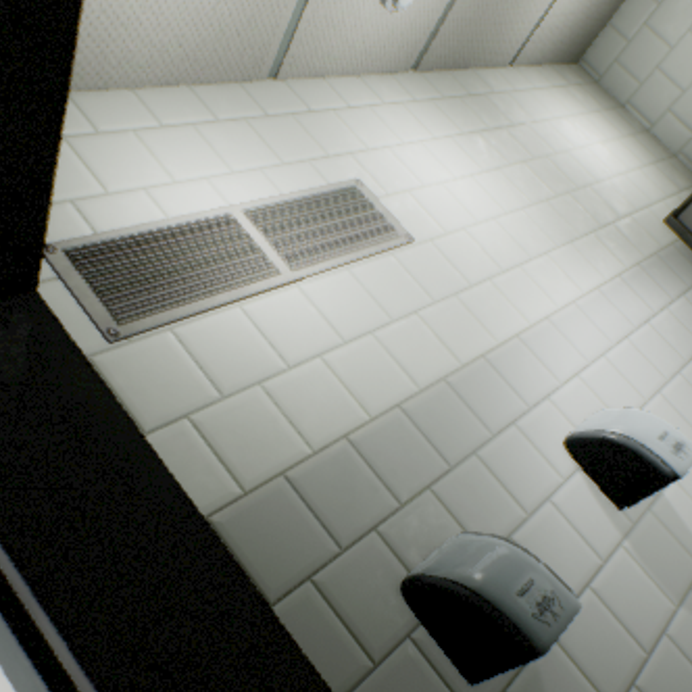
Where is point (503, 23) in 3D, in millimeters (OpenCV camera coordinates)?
(814, -1668, 3880)

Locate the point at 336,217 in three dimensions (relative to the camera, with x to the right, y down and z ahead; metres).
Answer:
(-0.04, -0.44, 2.47)

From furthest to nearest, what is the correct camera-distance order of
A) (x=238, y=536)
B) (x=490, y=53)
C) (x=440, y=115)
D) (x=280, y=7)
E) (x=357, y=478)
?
(x=490, y=53), (x=440, y=115), (x=280, y=7), (x=357, y=478), (x=238, y=536)

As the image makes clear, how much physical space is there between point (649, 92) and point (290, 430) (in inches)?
164

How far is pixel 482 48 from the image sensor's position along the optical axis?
393 centimetres

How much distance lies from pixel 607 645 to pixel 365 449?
86cm

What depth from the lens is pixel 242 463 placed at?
1.63 metres

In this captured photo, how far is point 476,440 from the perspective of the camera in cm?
209

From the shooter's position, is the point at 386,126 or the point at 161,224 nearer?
the point at 161,224

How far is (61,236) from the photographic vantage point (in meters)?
1.83

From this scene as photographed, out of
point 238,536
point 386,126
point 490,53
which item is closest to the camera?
point 238,536

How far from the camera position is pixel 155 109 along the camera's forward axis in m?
2.40

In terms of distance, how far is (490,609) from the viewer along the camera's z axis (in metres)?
1.45

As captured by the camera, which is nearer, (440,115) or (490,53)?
(440,115)

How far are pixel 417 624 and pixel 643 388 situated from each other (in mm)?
1628

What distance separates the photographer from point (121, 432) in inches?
30.0

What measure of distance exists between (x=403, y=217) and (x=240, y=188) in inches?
27.1

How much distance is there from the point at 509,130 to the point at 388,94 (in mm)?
775

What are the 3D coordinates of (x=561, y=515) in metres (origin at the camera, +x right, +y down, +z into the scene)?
(0.66, 0.53, 2.05)

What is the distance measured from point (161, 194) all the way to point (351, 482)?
1084 mm

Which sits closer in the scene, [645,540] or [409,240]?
[645,540]

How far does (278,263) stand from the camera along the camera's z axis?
216 centimetres

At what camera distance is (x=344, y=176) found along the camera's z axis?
2.70 metres
